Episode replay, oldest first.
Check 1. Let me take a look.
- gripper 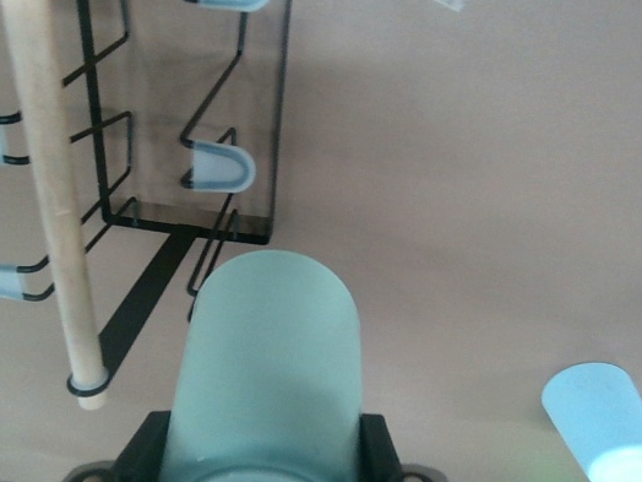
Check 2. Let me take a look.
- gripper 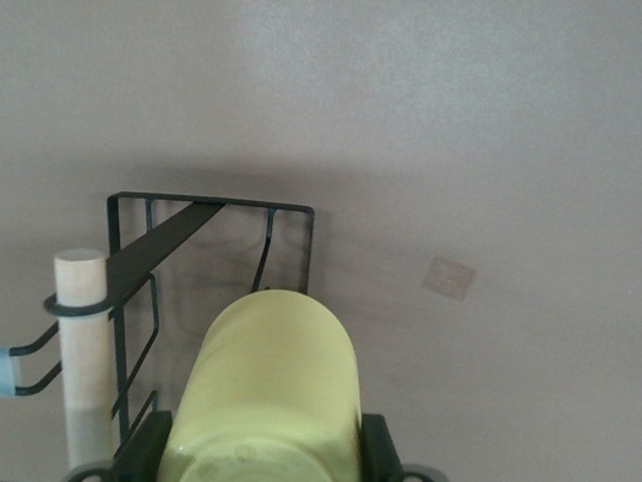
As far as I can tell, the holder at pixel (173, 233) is 22.4 cm from the camera.
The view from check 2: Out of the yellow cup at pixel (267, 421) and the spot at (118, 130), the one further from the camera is the spot at (118, 130).
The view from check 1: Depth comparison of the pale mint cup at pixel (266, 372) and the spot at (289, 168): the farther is the spot at (289, 168).
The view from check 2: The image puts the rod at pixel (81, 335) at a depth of 13.2 cm.
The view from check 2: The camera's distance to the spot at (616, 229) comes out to 30.1 cm.
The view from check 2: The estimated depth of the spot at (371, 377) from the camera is 33.2 cm.
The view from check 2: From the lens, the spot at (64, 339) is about 13.3 cm away.
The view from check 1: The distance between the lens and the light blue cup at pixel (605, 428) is 36.7 cm.
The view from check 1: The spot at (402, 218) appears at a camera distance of 35.9 cm.
